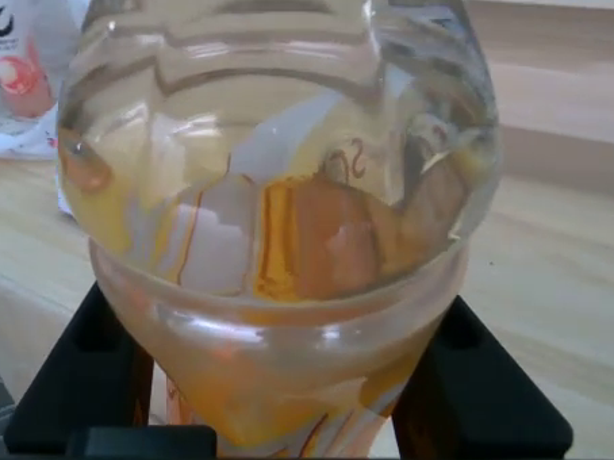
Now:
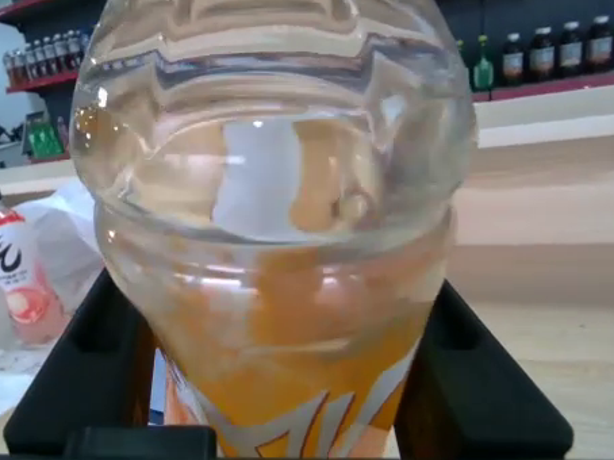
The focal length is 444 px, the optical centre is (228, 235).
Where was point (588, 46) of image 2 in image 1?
out of view
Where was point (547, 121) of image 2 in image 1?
out of view
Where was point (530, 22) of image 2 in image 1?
out of view
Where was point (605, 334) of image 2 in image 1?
[504, 194]
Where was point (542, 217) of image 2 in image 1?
[507, 95]
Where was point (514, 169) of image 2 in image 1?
[497, 40]
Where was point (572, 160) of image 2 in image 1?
[553, 40]
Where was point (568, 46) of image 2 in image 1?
out of view
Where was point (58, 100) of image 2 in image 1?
out of view
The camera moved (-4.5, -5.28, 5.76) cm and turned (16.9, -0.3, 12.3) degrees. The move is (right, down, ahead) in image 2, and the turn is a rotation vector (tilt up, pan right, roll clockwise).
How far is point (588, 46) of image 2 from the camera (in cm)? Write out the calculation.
In image 1: out of view, so can't triangulate
Depth by eye: about 131.1 cm
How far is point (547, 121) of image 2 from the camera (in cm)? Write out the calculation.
In image 1: out of view, so can't triangulate
Depth by eye: about 38.9 cm
